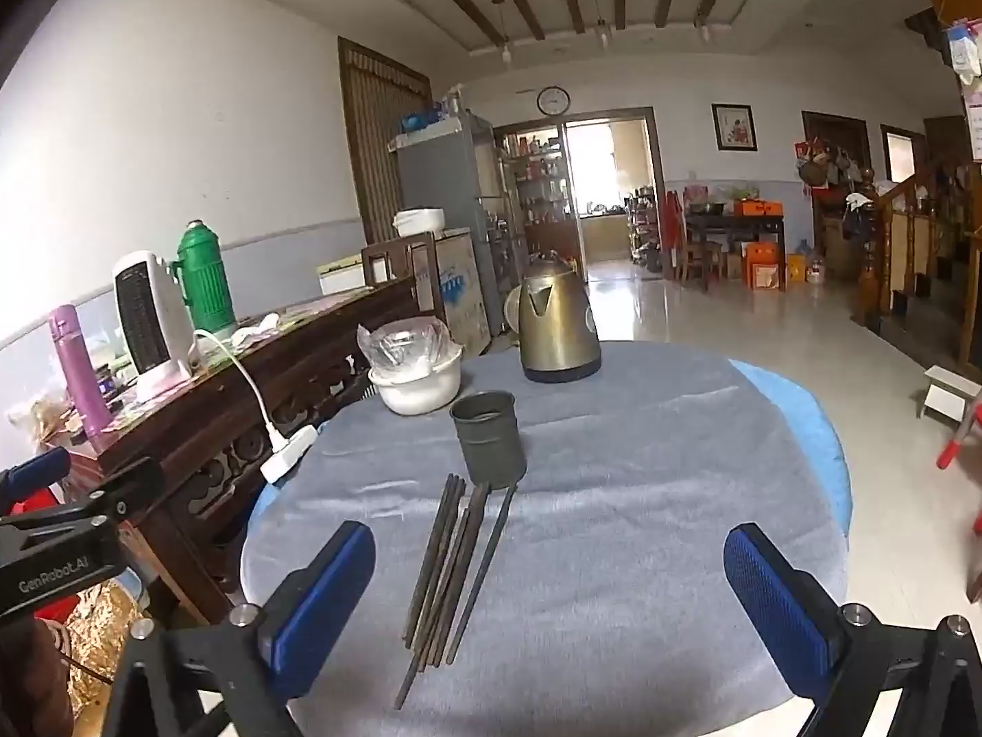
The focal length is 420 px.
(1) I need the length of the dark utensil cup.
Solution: 12.5 centimeters
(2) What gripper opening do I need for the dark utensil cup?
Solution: 7.1 centimeters
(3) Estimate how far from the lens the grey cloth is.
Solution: 29.4 centimeters
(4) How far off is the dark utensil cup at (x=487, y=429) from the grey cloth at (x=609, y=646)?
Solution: 27.2 centimeters
